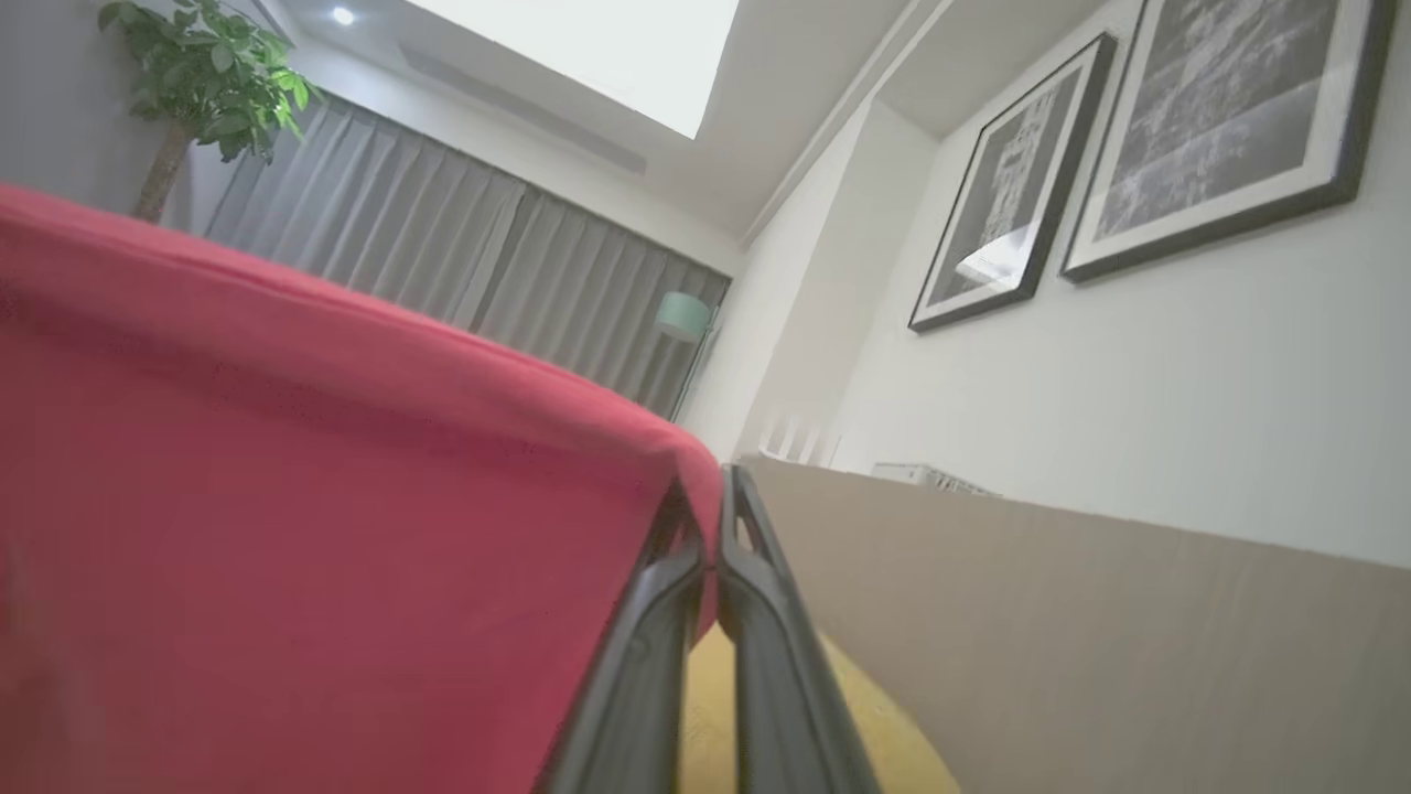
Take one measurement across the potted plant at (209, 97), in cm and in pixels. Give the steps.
True size ≈ 76.8 cm
Edge pixels: (131, 112), (305, 80)
Apparent size = √((305 − 131)² + (112 − 80)²) = 177 px
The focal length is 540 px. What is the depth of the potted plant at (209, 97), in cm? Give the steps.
Depth = focal length × true size ÷ apparent size = 540 × 76.8 ÷ 177 = 234.3 cm
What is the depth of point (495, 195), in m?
3.389
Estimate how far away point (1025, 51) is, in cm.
140.4
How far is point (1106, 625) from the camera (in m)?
0.406
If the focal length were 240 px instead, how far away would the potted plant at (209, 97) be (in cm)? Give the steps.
Depth = focal length × true size ÷ apparent size = 240 × 76.8 ÷ 177 = 104.1 cm
